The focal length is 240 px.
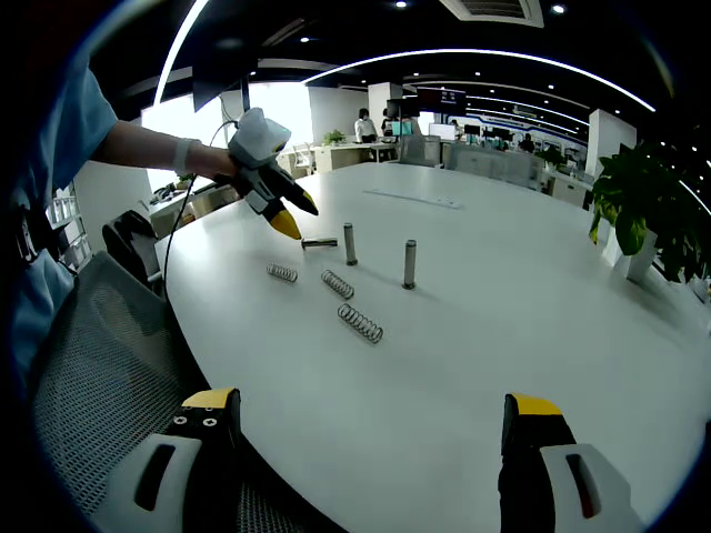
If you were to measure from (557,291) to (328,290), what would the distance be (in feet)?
1.037

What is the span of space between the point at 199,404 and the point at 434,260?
1.036 ft

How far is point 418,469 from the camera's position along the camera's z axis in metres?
0.117

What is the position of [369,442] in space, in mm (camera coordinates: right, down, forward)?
(2, 112, 137)

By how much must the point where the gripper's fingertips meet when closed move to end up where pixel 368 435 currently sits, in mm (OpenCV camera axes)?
(-2, 47, 16)

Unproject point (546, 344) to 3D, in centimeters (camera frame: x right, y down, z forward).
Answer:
(18.8, 6.5, 18.6)

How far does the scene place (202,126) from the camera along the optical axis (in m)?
2.544

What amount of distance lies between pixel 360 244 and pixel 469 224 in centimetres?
23.3

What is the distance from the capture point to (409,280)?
0.271m

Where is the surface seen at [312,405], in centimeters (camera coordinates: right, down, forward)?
(-4.1, 9.6, 16.2)

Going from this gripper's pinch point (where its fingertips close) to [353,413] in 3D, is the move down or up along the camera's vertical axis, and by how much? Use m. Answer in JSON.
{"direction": "down", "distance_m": 0.036}

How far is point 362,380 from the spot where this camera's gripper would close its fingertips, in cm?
5.9

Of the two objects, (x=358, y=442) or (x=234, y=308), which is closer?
(x=358, y=442)

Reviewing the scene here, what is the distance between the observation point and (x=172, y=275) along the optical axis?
0.340 metres

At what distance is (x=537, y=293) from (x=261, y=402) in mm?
336

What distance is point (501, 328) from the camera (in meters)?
0.213

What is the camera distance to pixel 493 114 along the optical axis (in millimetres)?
4142

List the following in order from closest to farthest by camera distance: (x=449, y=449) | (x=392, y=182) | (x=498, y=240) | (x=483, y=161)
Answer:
1. (x=449, y=449)
2. (x=498, y=240)
3. (x=392, y=182)
4. (x=483, y=161)

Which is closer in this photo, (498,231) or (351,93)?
(498,231)

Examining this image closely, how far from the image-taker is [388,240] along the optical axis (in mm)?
383

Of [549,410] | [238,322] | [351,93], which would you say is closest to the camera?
[549,410]

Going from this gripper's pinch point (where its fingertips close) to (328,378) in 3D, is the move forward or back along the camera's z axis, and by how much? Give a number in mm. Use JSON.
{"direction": "forward", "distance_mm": 58}

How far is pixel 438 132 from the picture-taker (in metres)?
2.471

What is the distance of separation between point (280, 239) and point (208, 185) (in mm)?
676

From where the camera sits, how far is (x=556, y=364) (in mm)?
164

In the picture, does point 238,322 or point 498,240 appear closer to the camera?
point 238,322

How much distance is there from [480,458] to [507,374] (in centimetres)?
8.0
